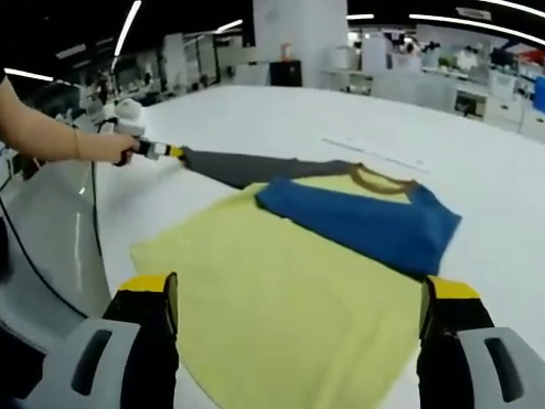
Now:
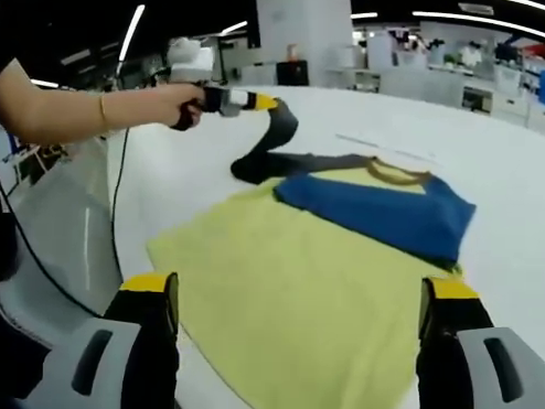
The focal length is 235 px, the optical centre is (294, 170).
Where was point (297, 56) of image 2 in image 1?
[291, 56]
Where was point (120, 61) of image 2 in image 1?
[115, 56]
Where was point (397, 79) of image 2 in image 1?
[390, 82]
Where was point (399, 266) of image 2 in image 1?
[377, 279]
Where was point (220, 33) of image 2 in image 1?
[215, 31]
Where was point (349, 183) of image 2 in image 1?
[331, 191]
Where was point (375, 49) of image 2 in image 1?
[370, 50]
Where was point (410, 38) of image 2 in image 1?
[406, 40]
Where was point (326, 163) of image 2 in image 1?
[309, 169]
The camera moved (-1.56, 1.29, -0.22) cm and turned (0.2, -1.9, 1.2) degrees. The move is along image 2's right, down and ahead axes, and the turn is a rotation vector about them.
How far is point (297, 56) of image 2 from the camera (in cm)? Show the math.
Match in image 1: (291, 56)
Lens distortion: too large to triangulate
Estimated depth ≈ 284.4 cm
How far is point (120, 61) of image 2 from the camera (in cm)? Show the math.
Match in image 1: (115, 56)
Lens distortion: too large to triangulate
Estimated depth ≈ 382.2 cm
